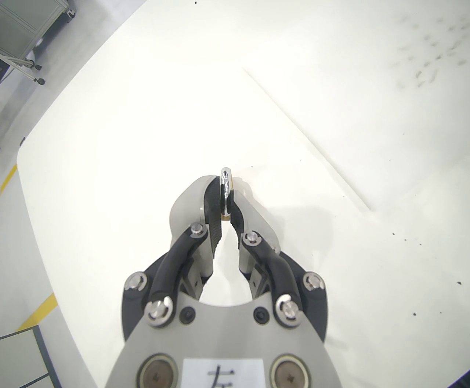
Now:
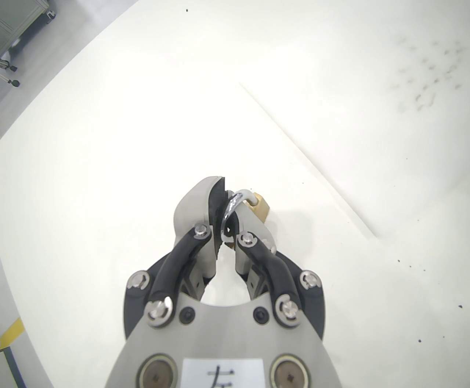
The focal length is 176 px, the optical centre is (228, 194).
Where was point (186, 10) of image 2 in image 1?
[195, 4]
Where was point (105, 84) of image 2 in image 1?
[122, 77]
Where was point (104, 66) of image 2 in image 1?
[121, 60]
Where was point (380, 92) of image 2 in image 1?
[380, 71]
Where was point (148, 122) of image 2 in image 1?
[161, 109]
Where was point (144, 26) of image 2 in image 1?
[155, 21]
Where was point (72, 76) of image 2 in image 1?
[94, 71]
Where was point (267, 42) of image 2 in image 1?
[269, 28]
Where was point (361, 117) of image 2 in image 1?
[359, 95]
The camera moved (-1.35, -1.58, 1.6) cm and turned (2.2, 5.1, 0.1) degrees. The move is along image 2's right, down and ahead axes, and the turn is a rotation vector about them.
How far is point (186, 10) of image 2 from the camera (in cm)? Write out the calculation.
In image 1: (195, 4)
Lens distortion: too large to triangulate
Depth by eye ≈ 21.5 cm
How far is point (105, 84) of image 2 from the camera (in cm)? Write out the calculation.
In image 1: (122, 77)
Lens distortion: too large to triangulate
Depth by eye ≈ 21.9 cm
